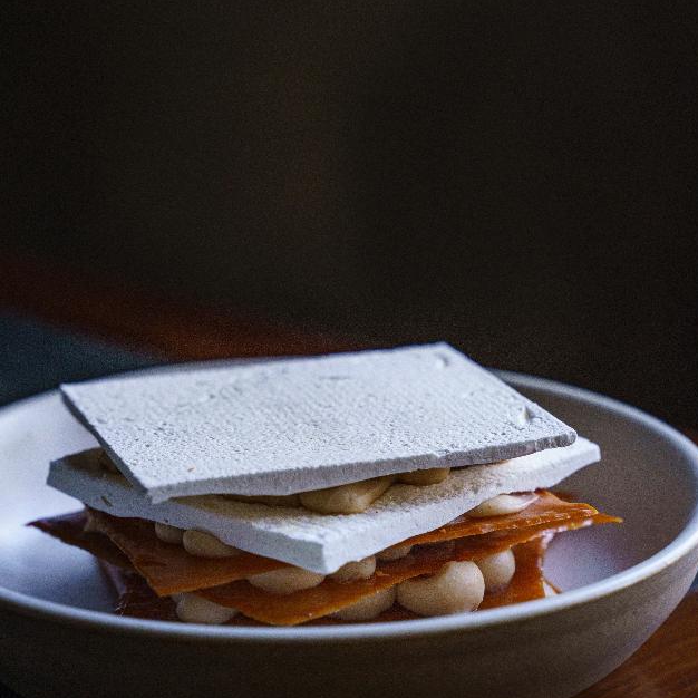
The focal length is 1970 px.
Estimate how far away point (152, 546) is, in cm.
40.6
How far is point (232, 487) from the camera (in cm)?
38.4
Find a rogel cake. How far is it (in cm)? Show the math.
Position in the image: (316, 490)
Endpoints: (50, 485), (607, 515)
Apparent span = sqrt((607 - 50)^2 + (515 - 485)^2) = 558 px
Actual span ≈ 11.5 cm
Depth = focal length * actual span / apparent span = 1970 * 11.5 / 558 = 40.6 cm
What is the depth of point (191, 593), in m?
0.396
